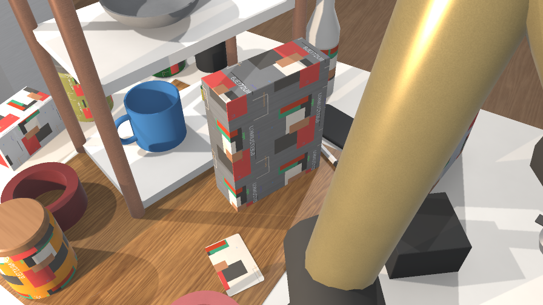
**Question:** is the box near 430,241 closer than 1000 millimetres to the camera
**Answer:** Yes.

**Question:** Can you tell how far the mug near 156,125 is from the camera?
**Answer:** ~727 millimetres.

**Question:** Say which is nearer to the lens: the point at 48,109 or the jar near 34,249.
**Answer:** The jar near 34,249.

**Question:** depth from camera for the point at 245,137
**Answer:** ~604 millimetres.

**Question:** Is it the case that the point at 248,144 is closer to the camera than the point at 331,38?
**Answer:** Yes.

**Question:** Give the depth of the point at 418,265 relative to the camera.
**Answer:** ~605 millimetres.

